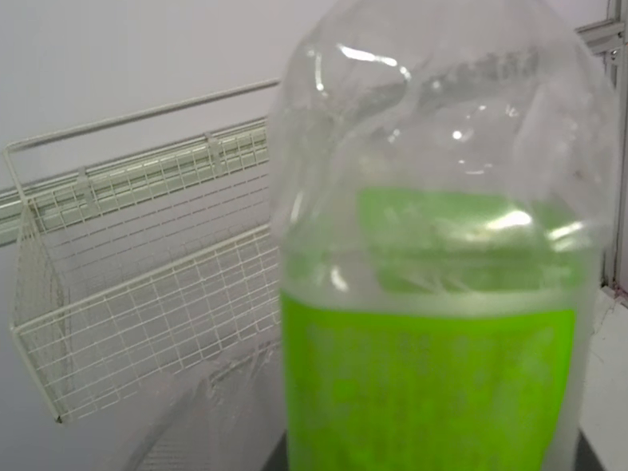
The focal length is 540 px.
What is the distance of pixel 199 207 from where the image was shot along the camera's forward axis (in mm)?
552

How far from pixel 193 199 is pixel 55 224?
0.107m

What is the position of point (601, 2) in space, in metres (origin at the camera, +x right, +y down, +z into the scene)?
(0.386, -0.291, 0.633)

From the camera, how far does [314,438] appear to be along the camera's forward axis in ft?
0.238

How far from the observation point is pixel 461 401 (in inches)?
2.49

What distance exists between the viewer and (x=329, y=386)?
0.226 feet

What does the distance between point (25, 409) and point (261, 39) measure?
0.376 metres

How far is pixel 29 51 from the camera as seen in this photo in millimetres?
450

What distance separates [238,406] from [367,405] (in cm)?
40.1

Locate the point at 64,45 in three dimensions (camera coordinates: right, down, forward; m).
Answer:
(-0.189, -0.142, 0.455)

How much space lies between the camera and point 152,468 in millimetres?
414

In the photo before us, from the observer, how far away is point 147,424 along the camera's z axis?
41.5 centimetres

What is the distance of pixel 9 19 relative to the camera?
17.18 inches

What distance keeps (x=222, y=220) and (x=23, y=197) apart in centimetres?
15.9

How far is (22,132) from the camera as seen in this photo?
47.5 cm

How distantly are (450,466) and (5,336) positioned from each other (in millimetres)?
554

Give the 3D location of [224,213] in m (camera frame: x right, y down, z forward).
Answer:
(-0.081, -0.024, 0.563)
